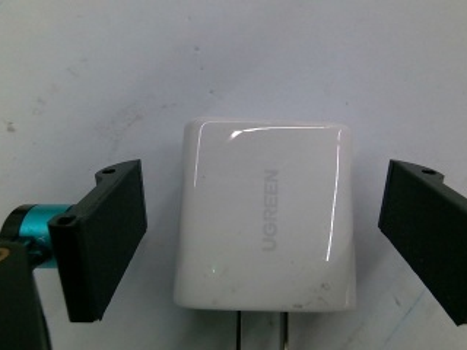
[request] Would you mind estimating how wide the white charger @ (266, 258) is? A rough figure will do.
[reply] 4 cm
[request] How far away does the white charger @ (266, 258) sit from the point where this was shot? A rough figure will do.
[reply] 8 cm
